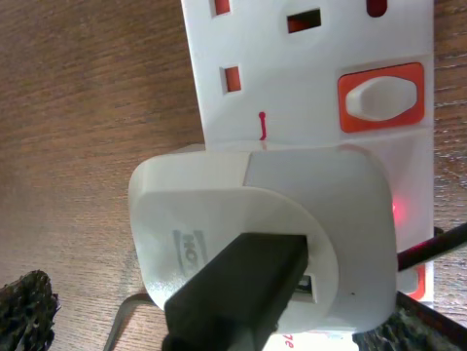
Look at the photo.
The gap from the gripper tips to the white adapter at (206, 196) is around 3.7 cm.
